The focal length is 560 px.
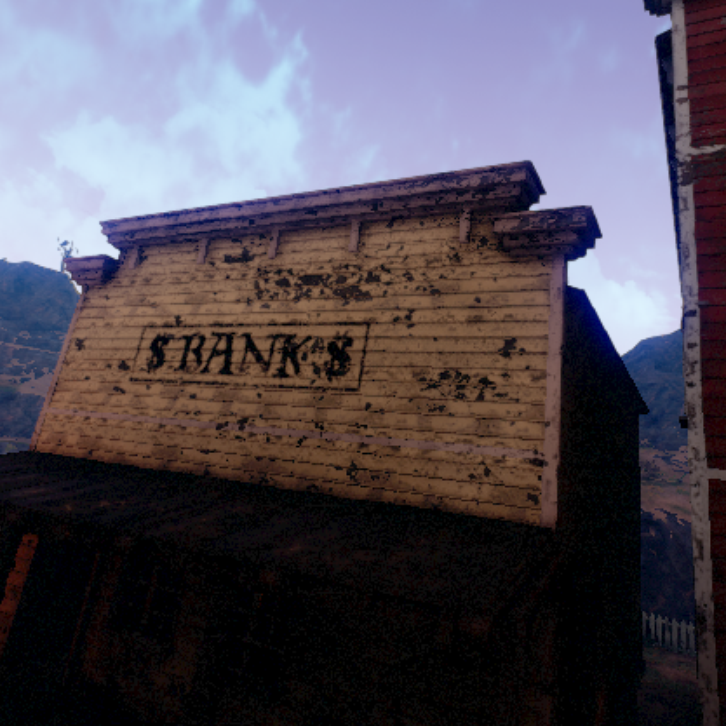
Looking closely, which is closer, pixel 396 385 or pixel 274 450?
pixel 396 385

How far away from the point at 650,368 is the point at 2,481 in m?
51.9

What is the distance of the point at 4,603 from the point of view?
11.0 metres

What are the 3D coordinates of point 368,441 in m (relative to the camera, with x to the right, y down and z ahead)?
(0.11, 1.04, 7.96)

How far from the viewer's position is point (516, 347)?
7133mm

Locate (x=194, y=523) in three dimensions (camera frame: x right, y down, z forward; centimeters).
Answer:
(-186, 176, 685)

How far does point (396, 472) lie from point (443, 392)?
122cm

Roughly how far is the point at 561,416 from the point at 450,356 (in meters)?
1.69

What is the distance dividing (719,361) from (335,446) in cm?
507

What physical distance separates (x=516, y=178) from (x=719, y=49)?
325cm

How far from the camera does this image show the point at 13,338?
53.6m

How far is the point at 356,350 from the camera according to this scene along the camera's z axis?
27.6 ft

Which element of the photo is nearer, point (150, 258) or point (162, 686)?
point (162, 686)

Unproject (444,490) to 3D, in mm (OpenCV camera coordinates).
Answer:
(1062, 1566, 7232)

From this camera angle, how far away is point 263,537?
6.32 meters

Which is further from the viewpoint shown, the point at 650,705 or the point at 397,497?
the point at 650,705

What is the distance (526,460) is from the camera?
22.2 feet

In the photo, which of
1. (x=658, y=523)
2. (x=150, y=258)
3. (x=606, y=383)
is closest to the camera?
(x=606, y=383)

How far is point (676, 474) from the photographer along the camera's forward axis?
3373 cm

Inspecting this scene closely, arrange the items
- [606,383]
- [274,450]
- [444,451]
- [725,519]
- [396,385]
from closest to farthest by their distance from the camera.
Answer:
[725,519], [444,451], [396,385], [274,450], [606,383]

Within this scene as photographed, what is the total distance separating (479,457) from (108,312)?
8318mm

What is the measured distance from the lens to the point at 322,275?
29.9ft

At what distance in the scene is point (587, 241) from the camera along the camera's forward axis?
7092mm
